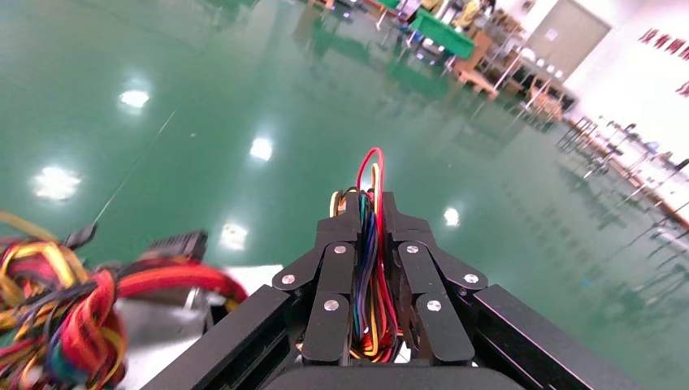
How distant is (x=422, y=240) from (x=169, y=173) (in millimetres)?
1679

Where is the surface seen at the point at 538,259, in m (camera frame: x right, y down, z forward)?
(1.447, 0.461, 2.663)

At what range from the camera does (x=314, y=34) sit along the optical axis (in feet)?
12.682

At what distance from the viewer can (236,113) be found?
2.143 metres

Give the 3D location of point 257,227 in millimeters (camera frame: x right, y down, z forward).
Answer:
(-401, 128, 1600)

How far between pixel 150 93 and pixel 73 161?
26.52 inches

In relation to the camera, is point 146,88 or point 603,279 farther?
point 603,279

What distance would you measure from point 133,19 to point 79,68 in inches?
31.18

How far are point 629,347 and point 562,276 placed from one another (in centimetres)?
57.1

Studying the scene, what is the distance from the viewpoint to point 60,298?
175 millimetres

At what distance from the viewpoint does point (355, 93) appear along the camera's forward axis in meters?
3.197

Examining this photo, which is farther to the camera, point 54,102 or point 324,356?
point 54,102

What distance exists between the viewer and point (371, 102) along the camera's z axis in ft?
10.557

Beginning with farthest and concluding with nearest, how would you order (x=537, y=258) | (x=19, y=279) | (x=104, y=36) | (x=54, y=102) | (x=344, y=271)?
(x=537, y=258)
(x=104, y=36)
(x=54, y=102)
(x=19, y=279)
(x=344, y=271)

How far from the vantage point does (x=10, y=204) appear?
1160 mm

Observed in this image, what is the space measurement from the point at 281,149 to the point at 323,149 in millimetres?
319

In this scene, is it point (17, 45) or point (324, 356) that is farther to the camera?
point (17, 45)

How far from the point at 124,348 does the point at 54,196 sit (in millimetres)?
1398

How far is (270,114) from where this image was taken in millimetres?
2308

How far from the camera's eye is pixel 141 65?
2.048 meters

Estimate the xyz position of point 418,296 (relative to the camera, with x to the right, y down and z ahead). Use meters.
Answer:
(0.019, 0.025, 0.092)

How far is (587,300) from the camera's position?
2551mm

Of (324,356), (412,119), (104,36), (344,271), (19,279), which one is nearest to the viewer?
(324,356)
